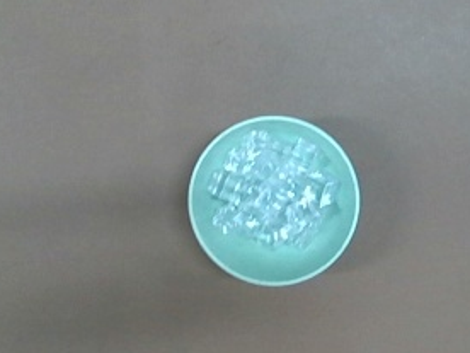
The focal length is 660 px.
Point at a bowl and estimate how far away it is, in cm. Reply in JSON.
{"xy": [256, 263], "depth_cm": 55.2}
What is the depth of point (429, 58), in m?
0.552
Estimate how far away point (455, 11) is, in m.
0.546
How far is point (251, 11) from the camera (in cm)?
55.0
